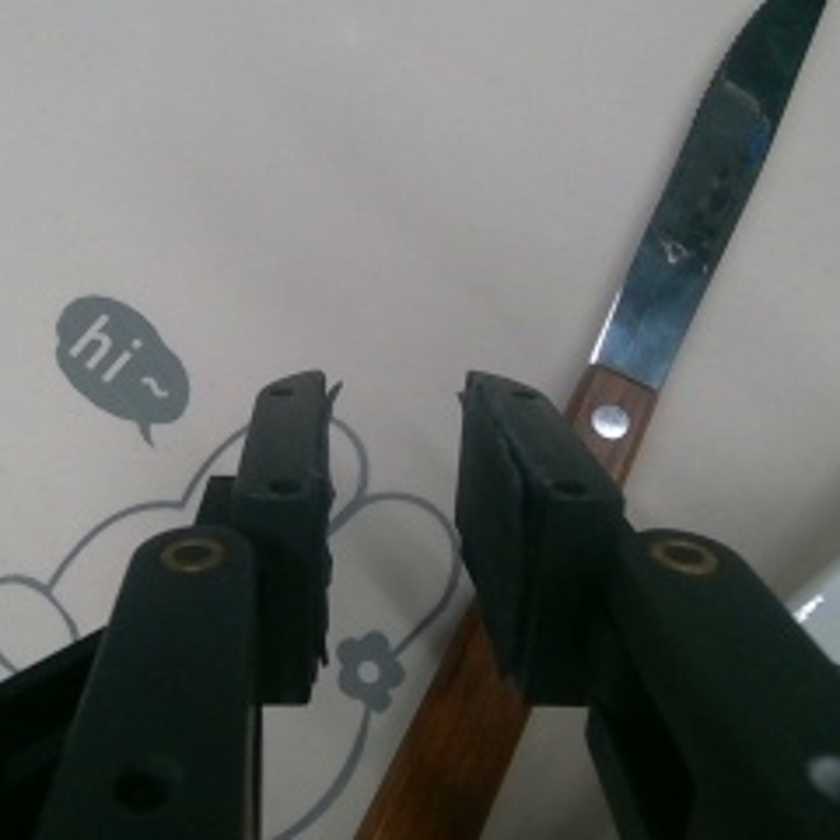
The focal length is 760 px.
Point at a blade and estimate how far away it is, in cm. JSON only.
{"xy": [726, 148], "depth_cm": 14.4}
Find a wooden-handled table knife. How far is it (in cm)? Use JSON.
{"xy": [453, 761], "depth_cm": 11.1}
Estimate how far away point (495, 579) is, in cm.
8.6
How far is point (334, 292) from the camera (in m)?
0.145
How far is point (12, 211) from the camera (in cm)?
15.4
